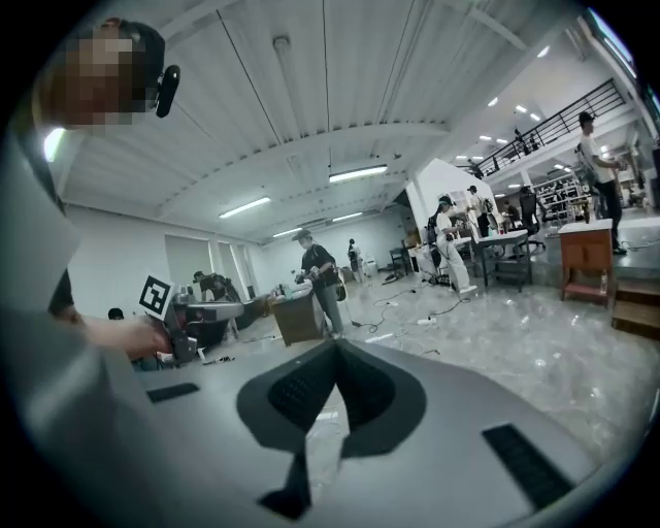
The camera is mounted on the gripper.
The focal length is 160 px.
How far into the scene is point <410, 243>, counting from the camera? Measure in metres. 4.45
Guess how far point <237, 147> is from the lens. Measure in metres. 1.63
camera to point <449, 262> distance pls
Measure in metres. 2.18
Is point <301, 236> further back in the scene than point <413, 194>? No.
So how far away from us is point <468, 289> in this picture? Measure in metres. 2.09
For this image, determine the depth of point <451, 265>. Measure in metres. 2.15
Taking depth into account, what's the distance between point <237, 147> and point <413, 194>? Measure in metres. 4.45
